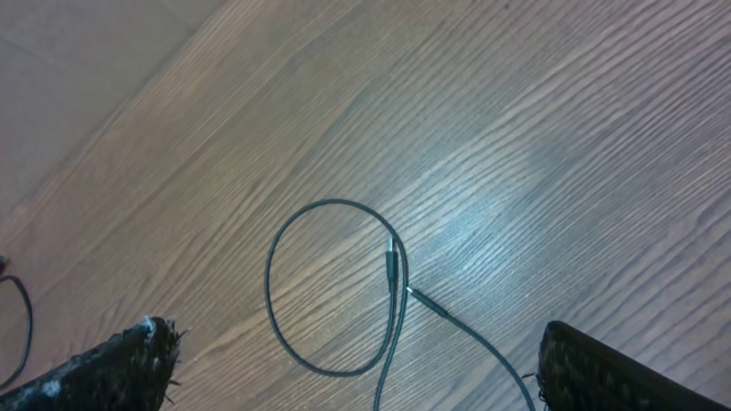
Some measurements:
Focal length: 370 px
Operator: Find which of pixel (x=545, y=211) and pixel (x=154, y=242) lies farther from the camera.
[A] pixel (x=545, y=211) [B] pixel (x=154, y=242)
Robot: [B]
Operator: Is pixel (x=61, y=42) less than 620 millimetres away from where the picture was taken?
[A] No [B] Yes
Robot: [B]
Operator: depth check: pixel (x=37, y=239) beyond pixel (x=611, y=314)?
[A] No [B] Yes
Robot: [B]
Operator: Pixel (x=450, y=279) — depth?
[A] 123 millimetres [B] 333 millimetres [C] 202 millimetres [D] 74 millimetres
Robot: [B]
Operator: Camera-to-pixel (x=715, y=66) range?
[A] 84 millimetres [B] 298 millimetres [C] 158 millimetres [D] 44 millimetres
Robot: [B]
Operator: What's the spatial distance between pixel (x=61, y=42) and pixel (x=450, y=279)?
[A] 764 millimetres [B] 521 millimetres
Robot: [B]
Operator: How distant is pixel (x=154, y=242) from pixel (x=611, y=314)?
[A] 485 millimetres [B] 733 millimetres [C] 321 millimetres [D] 212 millimetres
Robot: [A]
